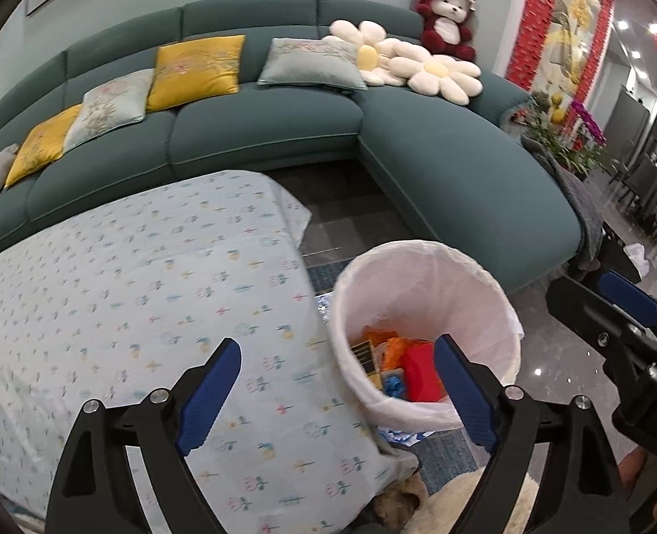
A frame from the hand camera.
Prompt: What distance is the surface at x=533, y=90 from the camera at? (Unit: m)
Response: Close to 1.244 meters.

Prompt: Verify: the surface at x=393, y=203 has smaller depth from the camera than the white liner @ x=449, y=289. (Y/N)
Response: N

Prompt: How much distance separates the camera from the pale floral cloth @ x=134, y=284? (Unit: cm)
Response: About 31.5 centimeters.

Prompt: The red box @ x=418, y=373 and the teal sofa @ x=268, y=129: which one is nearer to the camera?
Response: the red box

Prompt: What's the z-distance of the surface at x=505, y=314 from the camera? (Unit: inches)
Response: The surface at x=505, y=314 sits about 12.2 inches away.

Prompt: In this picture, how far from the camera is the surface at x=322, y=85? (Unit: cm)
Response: About 93.4 centimeters from the camera.

